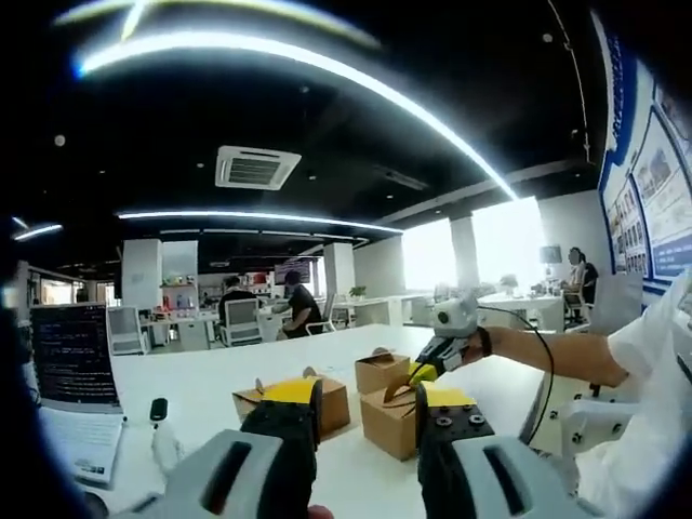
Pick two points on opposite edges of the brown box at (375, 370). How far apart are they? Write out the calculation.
Actual size ≈ 12.1 cm
Edges: (357, 382), (401, 355)
Apparent size = sqrt((401 - 357)^2 + (382 - 355)^2) = 52 px
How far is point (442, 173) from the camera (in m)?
3.383
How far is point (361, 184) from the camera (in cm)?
358.5
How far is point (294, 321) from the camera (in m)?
2.565
